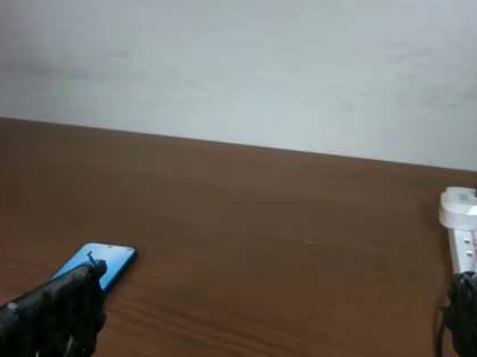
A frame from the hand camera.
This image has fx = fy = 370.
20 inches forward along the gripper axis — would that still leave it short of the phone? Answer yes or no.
no
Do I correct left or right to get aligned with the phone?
left
